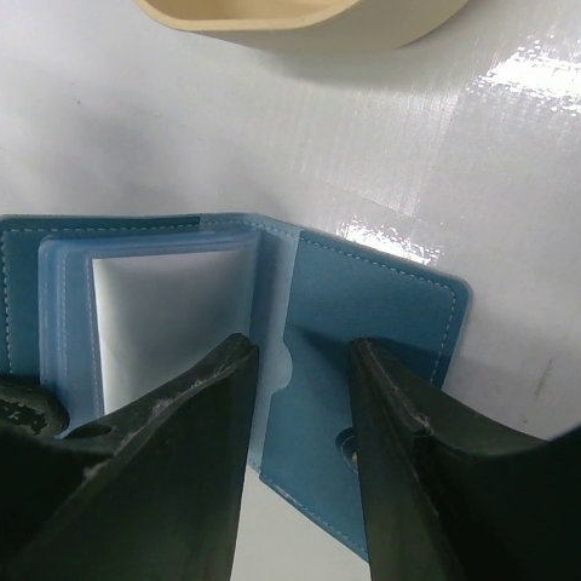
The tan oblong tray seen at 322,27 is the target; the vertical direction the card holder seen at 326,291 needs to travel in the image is up.
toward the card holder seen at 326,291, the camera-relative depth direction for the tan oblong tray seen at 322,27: farther
